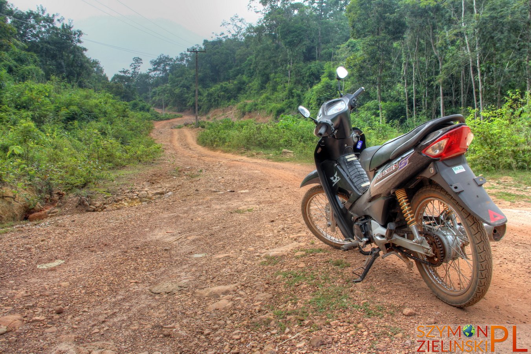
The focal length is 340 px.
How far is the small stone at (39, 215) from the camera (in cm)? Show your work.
Edge pixels: (28, 218), (48, 213)
Physical size ≈ 34.3 cm
Size in the image = √((48 − 28)² + (218 − 213)²) = 21 px
Depth = focal length × physical size / size in the image = 340 × 34.3 / 21 = 555.3 cm
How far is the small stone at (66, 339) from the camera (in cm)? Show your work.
Edge pixels: (59, 338), (76, 338)
Physical size ≈ 11.1 cm
Size in the image = 76 − 59 = 17 px
Depth = focal length × physical size / size in the image = 340 × 11.1 / 17 = 222.0 cm
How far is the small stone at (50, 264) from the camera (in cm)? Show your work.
Edge pixels: (37, 268), (64, 261)
Physical size ≈ 29.4 cm
Size in the image = √((64 − 37)² + (268 − 261)²) = 28 px
Depth = focal length × physical size / size in the image = 340 × 29.4 / 28 = 357.0 cm
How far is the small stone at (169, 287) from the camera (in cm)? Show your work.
Edge pixels: (151, 288), (186, 287)
Physical size ≈ 30.3 cm
Size in the image = √((186 − 151)² + (288 − 287)²) = 35 px
Depth = focal length × physical size / size in the image = 340 × 30.3 / 35 = 294.3 cm
